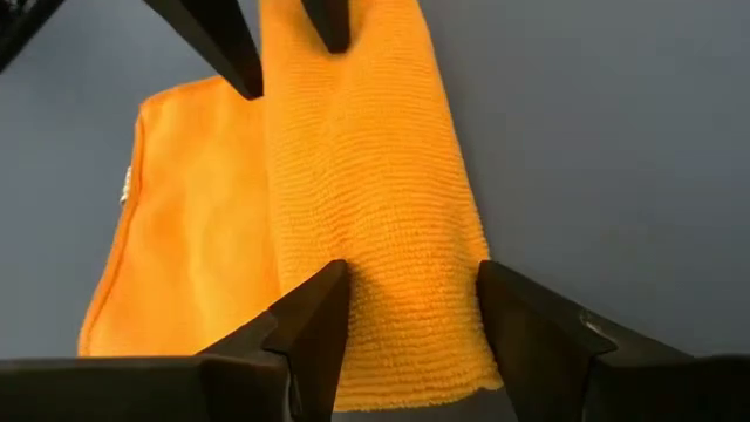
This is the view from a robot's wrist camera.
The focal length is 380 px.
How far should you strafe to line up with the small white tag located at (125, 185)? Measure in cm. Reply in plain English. Close to 14.2 centimeters left.
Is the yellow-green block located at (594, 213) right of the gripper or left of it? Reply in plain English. I don't see the yellow-green block anywhere in the frame.
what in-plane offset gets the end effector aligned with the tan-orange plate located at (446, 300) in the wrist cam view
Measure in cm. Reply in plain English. I can't see the tan-orange plate here.
